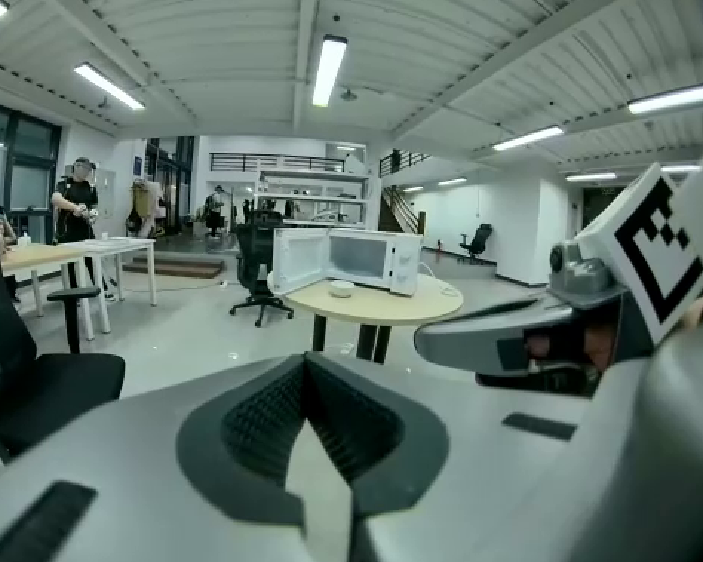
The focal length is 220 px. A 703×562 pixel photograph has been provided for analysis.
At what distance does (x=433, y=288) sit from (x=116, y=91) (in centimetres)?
353.5

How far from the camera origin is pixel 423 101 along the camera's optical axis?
2.454m

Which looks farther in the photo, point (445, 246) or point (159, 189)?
point (445, 246)

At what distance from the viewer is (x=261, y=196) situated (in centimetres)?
312.8

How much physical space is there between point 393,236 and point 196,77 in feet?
10.377

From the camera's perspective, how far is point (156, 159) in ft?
10.947

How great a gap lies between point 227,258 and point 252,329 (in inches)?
113.96

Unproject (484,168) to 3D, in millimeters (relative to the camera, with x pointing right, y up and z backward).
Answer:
(3298, 2545, -4785)

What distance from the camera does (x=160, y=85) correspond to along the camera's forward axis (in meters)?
1.527

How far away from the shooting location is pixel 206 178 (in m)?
4.024

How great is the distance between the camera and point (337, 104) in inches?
110.45

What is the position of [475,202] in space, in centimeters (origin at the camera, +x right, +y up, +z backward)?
(309.1, 180.5, -513.9)

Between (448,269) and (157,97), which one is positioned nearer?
(157,97)

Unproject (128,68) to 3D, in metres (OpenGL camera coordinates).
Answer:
(-2.220, 2.174, -0.944)

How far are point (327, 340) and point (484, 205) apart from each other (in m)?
5.135

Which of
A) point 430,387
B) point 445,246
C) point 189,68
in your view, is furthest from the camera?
point 445,246

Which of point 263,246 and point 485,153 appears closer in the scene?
point 263,246

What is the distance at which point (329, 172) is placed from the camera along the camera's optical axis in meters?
3.258

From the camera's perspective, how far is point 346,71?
2022mm

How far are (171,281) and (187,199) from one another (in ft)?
9.370

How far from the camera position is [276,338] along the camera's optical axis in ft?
6.232

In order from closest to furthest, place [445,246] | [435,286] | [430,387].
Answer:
[430,387] < [435,286] < [445,246]

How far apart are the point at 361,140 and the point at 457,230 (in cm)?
335.5
